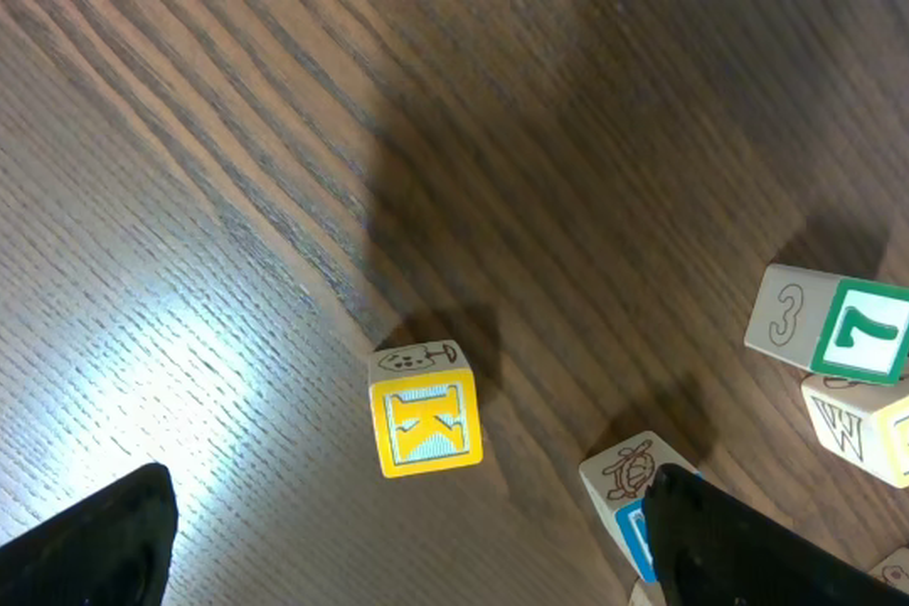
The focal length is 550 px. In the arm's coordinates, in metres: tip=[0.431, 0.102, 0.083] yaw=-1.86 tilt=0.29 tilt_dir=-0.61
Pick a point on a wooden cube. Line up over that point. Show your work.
Wooden cube: at (423, 393)
Spot straight below the gripper: (382, 386)
Offset right in the picture ≈ 0.011 m
Offset up in the picture ≈ -0.002 m
Picture right, in the arm's axes = (cos(yaw), sin(yaw)) = (cos(-1.86), sin(-1.86)) = (-0.285, -0.958)
Picture up, in the arm's axes = (-sin(yaw), cos(yaw)) = (0.958, -0.285)
Move = offset right × picture right + offset up × picture up = 0.011 × (-0.285, -0.958) + (-0.002) × (0.958, -0.285) = (-0.005, -0.010) m
Goal = tip + move = (0.431, 0.102) + (-0.005, -0.010) = (0.426, 0.092) m
Distance to move = √((-0.005)² + (-0.010)²) = 0.011 m
Lined up to begin with (within 0.02 m)? 0.011 < 0.02, so yes
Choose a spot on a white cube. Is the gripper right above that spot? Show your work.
White cube: at (616, 472)
Spot straight below the gripper: (382, 386)
Offset right in the picture ≈ 0.080 m
Offset up in the picture ≈ -0.038 m
Picture right, in the arm's axes = (cos(yaw), sin(yaw)) = (cos(-1.86), sin(-1.86)) = (-0.285, -0.958)
Picture up, in the arm's axes = (-sin(yaw), cos(yaw)) = (0.958, -0.285)
Move = offset right × picture right + offset up × picture up = 0.080 × (-0.285, -0.958) + (-0.038) × (0.958, -0.285) = (-0.059, -0.066) m
Goal = tip + move = (0.431, 0.102) + (-0.059, -0.066) = (0.372, 0.036) m
Distance to move = √((-0.059)² + (-0.066)²) = 0.089 m
Lined up (within 0.02 m)? 0.089 ≥ 0.02, so no
